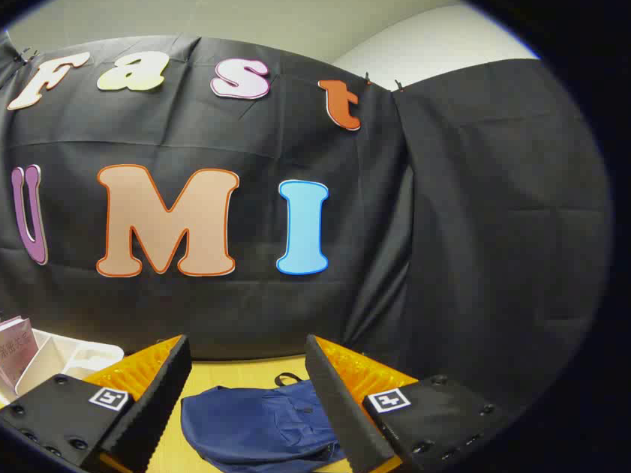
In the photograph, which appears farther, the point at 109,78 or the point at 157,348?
the point at 109,78

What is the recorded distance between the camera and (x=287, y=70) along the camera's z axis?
752 millimetres

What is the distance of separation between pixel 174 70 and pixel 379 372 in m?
0.948

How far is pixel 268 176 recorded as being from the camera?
27.59 inches

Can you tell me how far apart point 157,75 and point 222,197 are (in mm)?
547

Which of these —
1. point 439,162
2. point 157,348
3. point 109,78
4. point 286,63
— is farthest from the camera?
point 439,162

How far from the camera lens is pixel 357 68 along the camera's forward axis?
52.00 inches

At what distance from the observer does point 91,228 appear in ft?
1.415

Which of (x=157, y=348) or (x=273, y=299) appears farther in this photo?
(x=273, y=299)

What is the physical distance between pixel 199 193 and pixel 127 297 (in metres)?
0.402

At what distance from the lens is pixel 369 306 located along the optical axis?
3.091 feet

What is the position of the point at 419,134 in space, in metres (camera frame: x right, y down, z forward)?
(0.568, -0.575, 1.065)

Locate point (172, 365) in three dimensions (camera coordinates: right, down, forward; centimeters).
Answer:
(-6.8, 7.6, 9.0)

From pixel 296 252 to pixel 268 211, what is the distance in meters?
0.167

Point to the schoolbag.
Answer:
[256, 426]

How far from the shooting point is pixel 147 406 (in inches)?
1.98

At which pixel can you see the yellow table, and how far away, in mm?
(233,369), 607 mm

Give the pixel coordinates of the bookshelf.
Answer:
[64, 357]

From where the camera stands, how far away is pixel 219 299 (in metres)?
0.632

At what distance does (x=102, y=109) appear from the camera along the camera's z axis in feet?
1.336
